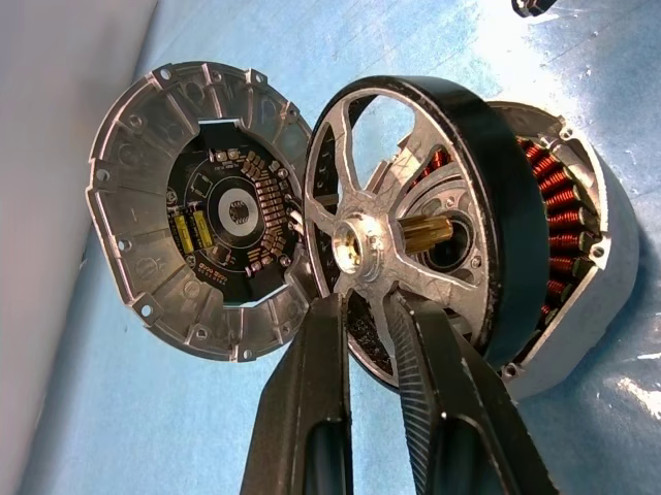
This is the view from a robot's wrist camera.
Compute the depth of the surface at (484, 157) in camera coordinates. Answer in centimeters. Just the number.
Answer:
8.1
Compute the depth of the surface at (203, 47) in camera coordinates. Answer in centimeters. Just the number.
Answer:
43.4
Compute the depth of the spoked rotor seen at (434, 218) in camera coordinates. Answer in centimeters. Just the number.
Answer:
11.3
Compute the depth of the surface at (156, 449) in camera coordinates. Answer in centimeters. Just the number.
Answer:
26.0
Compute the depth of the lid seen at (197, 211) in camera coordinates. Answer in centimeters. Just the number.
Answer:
13.7
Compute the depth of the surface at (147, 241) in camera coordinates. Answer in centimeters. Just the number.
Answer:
12.2
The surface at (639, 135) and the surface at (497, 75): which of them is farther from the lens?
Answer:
surface at (497, 75)
